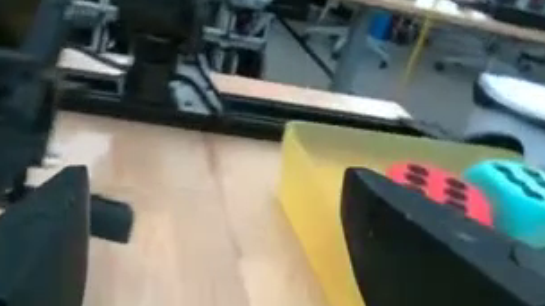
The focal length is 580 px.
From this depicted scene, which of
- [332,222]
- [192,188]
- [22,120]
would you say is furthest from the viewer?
[192,188]

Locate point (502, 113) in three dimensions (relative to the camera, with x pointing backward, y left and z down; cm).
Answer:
(-202.8, -72.6, -13.5)

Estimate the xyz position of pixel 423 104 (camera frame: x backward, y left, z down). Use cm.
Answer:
(-352.9, -84.4, -28.8)

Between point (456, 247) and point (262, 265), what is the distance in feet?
1.25

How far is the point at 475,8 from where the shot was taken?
2379 millimetres

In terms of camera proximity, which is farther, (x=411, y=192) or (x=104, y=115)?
(x=104, y=115)

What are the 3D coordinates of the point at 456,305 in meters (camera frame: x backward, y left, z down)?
(-0.080, -0.022, 0.019)

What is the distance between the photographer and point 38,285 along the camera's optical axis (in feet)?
0.23

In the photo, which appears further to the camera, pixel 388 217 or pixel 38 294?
pixel 388 217

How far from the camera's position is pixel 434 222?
0.288ft

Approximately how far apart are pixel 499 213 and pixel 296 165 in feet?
0.52

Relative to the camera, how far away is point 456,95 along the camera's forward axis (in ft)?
12.62

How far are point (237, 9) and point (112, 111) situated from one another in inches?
65.92

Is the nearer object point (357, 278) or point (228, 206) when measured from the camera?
point (357, 278)

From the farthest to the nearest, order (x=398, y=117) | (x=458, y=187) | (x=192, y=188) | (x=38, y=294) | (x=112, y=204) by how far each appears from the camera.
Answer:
1. (x=398, y=117)
2. (x=192, y=188)
3. (x=458, y=187)
4. (x=112, y=204)
5. (x=38, y=294)

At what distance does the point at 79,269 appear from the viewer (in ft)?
0.31

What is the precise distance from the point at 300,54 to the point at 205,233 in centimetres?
339.1

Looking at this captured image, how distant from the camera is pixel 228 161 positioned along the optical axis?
22.73 inches

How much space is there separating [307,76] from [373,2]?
1288 millimetres

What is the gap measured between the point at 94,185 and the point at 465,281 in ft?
1.42

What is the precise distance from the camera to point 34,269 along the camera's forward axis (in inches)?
2.73

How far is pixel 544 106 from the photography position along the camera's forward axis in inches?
79.66

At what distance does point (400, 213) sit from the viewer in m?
0.09
